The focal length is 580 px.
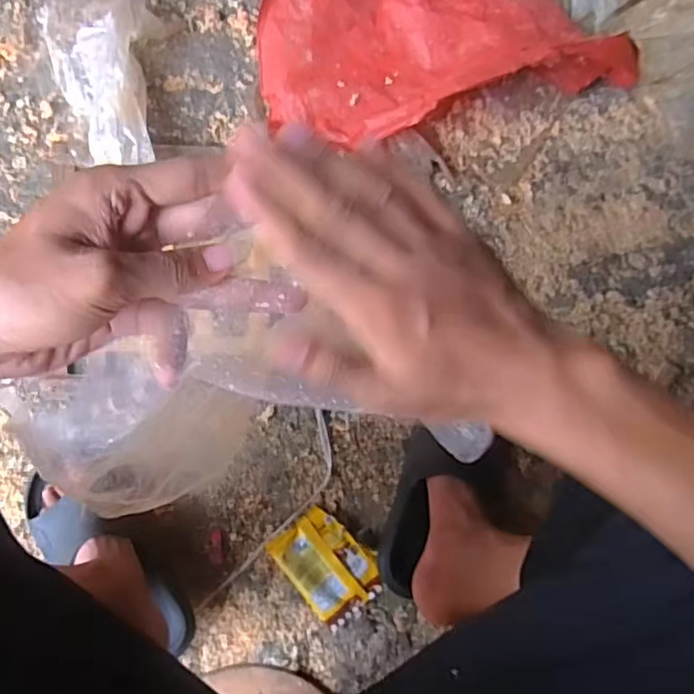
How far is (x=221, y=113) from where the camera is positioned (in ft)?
2.596

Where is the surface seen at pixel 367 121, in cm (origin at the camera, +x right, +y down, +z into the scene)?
(1.9, -29.4, 79.6)

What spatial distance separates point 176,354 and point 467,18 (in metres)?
0.751

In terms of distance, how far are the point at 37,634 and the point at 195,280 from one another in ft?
0.972

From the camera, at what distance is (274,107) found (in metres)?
0.802

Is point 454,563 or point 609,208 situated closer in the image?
point 454,563

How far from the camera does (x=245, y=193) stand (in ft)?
0.875

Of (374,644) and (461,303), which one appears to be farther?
(374,644)

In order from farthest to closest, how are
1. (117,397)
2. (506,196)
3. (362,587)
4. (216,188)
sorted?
(506,196)
(362,587)
(216,188)
(117,397)

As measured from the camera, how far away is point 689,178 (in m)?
0.920

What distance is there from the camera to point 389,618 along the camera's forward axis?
2.552 feet

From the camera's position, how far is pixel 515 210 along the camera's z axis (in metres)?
0.862

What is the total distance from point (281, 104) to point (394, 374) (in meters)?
0.622

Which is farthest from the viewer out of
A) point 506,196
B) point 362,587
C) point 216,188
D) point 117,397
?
point 506,196

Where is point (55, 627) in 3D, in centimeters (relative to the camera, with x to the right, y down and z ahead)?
(-20.9, 20.2, 37.7)

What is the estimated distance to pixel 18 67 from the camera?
0.735 m

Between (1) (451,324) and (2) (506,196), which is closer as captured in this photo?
(1) (451,324)

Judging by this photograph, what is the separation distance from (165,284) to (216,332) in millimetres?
31

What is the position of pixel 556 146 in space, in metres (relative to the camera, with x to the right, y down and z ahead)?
(0.280, -0.277, 0.894)

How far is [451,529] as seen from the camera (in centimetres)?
67.8

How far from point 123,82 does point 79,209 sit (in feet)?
1.832

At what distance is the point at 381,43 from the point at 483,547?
659 millimetres

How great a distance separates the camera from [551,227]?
2.852 feet
